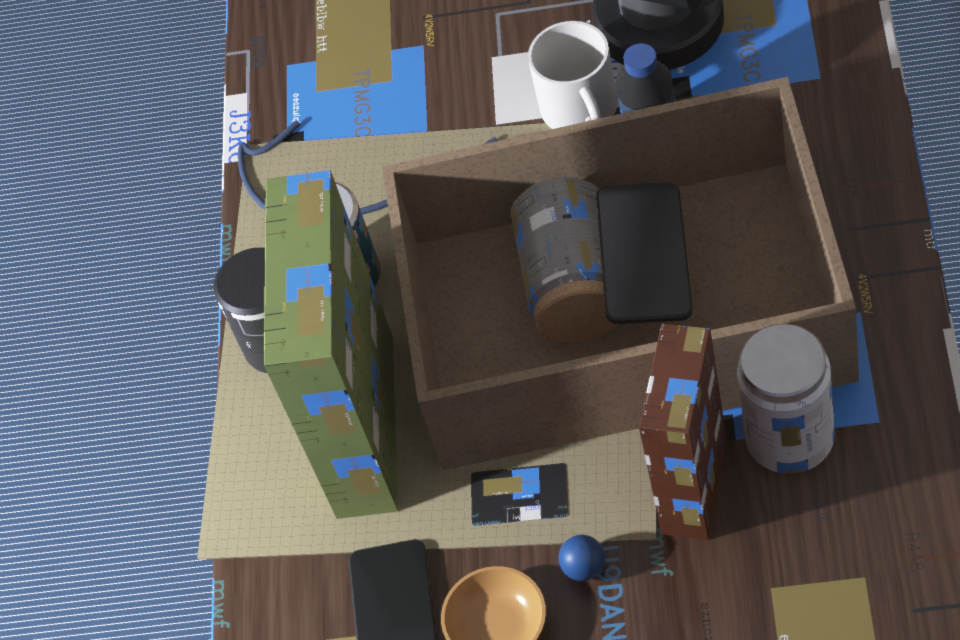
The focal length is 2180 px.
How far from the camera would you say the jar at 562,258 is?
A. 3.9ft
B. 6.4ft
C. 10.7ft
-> B
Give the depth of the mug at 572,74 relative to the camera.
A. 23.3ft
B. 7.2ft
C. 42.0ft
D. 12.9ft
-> B
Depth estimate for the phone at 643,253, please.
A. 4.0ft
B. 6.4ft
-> B
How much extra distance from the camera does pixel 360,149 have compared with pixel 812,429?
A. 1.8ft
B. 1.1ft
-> B
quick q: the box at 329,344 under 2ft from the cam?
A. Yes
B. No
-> B
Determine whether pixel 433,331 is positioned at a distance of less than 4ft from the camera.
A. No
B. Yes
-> A
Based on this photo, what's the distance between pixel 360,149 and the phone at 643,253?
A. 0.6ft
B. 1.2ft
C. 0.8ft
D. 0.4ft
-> B
